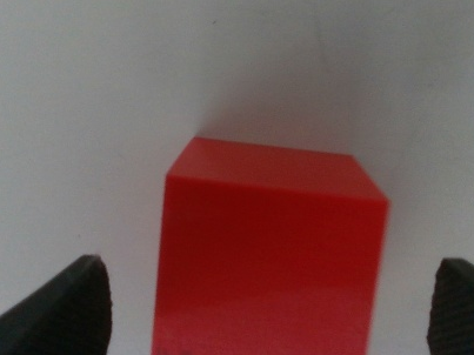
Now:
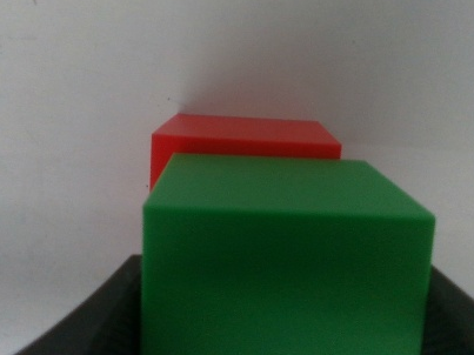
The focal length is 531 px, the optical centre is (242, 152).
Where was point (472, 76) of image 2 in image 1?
[48, 206]
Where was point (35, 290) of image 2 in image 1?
out of view
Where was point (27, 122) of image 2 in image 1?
out of view
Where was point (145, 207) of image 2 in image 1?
moved
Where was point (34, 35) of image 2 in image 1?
out of view
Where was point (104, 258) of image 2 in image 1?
out of view
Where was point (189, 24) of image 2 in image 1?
out of view
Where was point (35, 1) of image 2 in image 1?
out of view
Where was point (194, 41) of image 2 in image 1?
out of view
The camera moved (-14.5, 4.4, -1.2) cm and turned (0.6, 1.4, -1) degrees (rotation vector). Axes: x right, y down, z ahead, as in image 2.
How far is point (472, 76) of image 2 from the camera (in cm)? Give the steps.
Same point in image 1: (48, 206)
Lens distortion: small
With the camera's turn undone = (48, 206) rotated by (-0.6, -1.4, 1) degrees = (32, 209)
Parallax in x = 32 − 472 = -440 px
Pixels from centre = 32 − 242 = -210 px
Depth = (focal length × move right − pixels from centre × move ahead) / parallax = (531 × (-14.5) − (-210) × (-1.2)) / (-440) = (-7699.5 − 252) / (-440) = -7951.5 / (-440) = 18.1 cm
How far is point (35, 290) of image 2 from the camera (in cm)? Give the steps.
Same point in image 1: out of view, so can't triangulate
Depth by eye ≈ 19.9 cm
